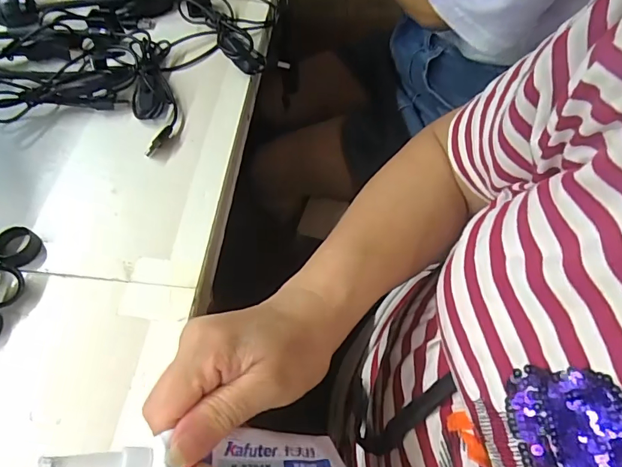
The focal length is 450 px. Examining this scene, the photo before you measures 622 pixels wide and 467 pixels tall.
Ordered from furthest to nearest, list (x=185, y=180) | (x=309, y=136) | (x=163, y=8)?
1. (x=309, y=136)
2. (x=163, y=8)
3. (x=185, y=180)

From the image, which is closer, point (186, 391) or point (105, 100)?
point (186, 391)

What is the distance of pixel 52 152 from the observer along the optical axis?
0.362 m

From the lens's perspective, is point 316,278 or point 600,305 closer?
point 600,305

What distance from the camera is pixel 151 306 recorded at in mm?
285

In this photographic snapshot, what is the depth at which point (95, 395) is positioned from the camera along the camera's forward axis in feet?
0.830

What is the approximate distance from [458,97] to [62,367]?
1.820 feet

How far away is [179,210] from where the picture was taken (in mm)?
328

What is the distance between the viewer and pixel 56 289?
290 mm

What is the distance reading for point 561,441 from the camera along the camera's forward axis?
0.659ft

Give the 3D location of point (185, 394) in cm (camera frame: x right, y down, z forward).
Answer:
(-5.8, 7.4, 20.3)

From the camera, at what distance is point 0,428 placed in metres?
0.243

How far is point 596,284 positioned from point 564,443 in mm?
70

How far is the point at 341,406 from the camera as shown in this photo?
0.395 meters

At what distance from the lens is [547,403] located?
0.685ft

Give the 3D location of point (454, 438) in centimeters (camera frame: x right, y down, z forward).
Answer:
(8.4, 12.0, 26.6)

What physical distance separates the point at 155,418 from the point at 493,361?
6.56 inches

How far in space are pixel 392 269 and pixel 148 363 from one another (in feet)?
0.548

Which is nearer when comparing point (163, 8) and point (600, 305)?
point (600, 305)

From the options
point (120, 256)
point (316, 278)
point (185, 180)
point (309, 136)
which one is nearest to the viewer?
point (316, 278)

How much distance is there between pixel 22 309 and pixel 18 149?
0.156 m

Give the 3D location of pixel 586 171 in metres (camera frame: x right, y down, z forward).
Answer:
(0.125, -0.028, 0.211)

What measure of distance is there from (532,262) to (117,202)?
279 millimetres
